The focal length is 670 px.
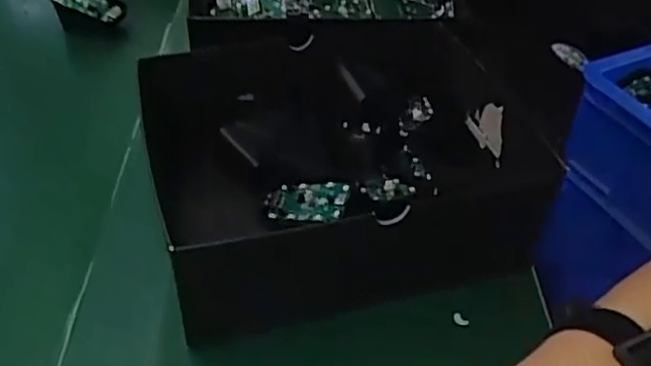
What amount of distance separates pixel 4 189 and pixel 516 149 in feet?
2.061

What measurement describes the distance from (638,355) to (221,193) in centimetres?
28.2

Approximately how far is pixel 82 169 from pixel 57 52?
0.160 meters

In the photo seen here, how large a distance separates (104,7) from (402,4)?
0.287 meters

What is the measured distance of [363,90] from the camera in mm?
510

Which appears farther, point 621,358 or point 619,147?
point 619,147

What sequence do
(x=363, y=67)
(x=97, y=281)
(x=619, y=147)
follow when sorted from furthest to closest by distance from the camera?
1. (x=619, y=147)
2. (x=363, y=67)
3. (x=97, y=281)

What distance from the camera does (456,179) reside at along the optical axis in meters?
0.467

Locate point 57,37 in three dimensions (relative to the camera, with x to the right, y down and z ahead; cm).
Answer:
(-26.5, -14.4, 65.6)

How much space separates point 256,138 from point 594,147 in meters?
0.397

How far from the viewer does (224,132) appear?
1.570 ft

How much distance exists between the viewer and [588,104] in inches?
27.50

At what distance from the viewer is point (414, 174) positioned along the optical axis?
472mm

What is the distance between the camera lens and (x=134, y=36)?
0.669m

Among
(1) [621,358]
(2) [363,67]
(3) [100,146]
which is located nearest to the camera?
(1) [621,358]

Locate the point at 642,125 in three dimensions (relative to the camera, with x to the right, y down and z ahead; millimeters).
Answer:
(312, -57, 655)

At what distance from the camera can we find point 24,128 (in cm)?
75.3

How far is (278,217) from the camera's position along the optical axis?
45.7cm

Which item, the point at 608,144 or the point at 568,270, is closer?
the point at 608,144

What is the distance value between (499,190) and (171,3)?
1.520 ft

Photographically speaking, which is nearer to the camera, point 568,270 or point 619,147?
point 619,147

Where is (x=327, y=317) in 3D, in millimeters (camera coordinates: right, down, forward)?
(2, 84, 415)

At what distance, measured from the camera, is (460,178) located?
46.7 centimetres
